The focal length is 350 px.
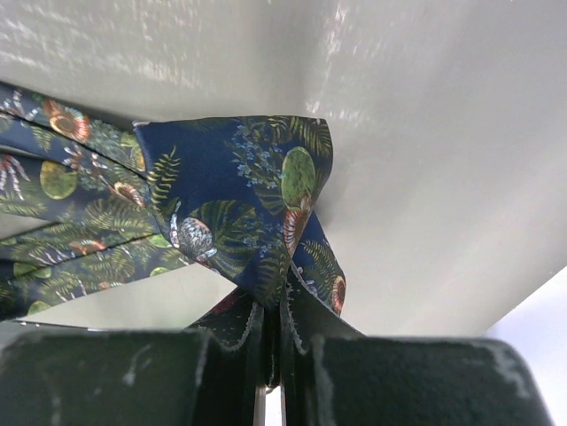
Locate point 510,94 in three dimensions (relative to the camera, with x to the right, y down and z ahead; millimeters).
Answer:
(104, -55, 156)

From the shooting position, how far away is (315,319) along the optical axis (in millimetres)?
83

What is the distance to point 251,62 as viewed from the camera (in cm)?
14.5

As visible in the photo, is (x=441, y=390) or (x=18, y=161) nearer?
(x=441, y=390)

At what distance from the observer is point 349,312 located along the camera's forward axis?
278 mm

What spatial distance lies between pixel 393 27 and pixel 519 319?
270 millimetres

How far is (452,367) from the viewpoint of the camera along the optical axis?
0.105 feet

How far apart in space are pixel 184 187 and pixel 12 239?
0.183 m

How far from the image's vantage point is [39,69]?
0.478ft

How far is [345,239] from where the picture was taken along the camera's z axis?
21.9cm

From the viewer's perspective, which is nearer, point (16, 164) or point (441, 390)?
point (441, 390)

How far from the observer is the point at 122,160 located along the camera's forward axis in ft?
0.568

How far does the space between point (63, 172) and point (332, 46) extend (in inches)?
5.89

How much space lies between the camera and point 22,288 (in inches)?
9.02

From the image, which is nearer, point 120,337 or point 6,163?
point 120,337

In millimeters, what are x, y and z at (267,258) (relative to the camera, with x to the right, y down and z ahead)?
(-4, 12, 101)

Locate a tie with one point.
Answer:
[230,177]

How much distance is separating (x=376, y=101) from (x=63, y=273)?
22.2cm
